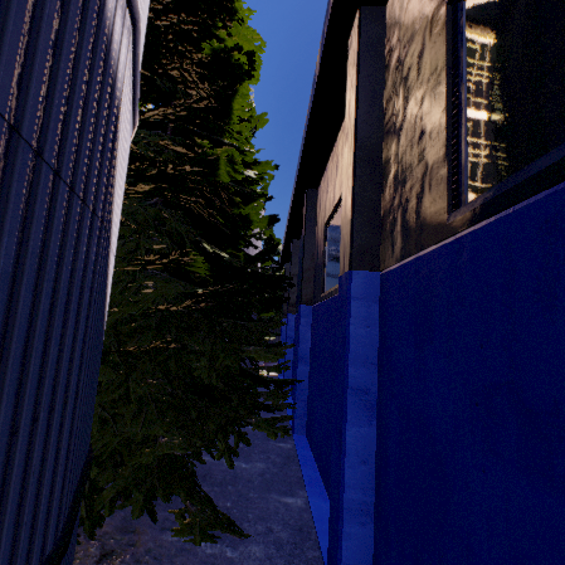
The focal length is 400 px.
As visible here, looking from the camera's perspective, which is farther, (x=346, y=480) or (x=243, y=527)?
(x=243, y=527)

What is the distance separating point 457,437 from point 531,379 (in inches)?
49.6

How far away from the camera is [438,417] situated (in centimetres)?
439

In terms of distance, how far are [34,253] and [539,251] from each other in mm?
3048

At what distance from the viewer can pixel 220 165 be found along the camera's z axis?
7932 millimetres

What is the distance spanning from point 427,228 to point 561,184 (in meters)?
2.17

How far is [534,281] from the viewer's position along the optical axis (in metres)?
2.97

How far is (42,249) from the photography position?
141 centimetres

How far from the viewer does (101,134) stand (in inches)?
78.4

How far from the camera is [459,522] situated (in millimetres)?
3858

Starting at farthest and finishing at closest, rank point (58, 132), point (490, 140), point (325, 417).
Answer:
point (325, 417)
point (490, 140)
point (58, 132)

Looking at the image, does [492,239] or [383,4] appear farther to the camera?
[383,4]

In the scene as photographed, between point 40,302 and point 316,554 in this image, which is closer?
point 40,302

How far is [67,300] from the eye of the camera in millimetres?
1760

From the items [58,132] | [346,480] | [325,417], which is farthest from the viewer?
[325,417]

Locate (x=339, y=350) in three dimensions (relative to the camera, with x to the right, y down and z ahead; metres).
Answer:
(0.94, 1.16, 7.33)

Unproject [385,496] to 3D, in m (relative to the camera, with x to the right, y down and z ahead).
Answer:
(1.37, 2.92, 5.96)

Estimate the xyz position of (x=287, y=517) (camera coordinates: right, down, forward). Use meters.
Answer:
(0.04, 5.07, 9.17)

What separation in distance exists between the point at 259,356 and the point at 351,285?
246 cm

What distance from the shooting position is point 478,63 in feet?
13.6

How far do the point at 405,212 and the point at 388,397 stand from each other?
2633mm

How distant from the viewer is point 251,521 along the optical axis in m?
8.76

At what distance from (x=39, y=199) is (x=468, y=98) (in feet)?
14.4
